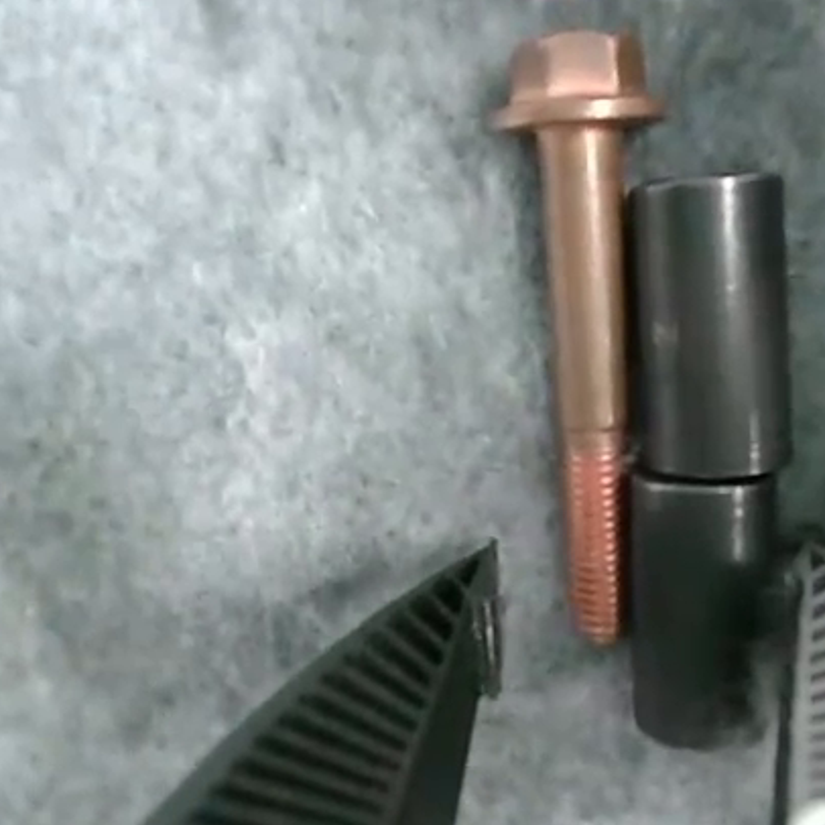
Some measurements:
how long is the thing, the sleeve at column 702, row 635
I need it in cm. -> 3.3 cm, roughly.
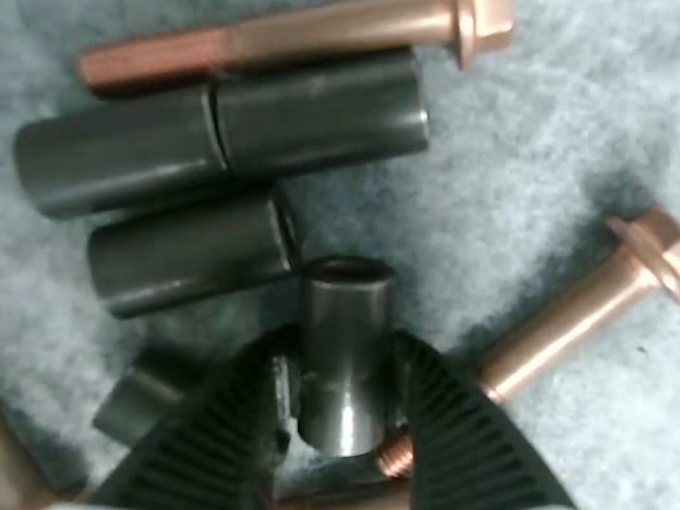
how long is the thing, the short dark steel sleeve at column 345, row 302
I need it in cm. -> 3.5 cm, roughly.
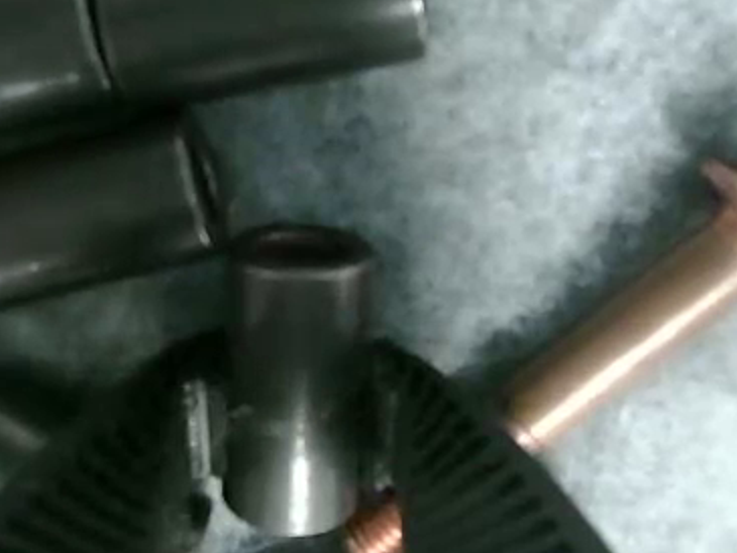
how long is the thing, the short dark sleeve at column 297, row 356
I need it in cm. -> 3.6 cm, roughly.
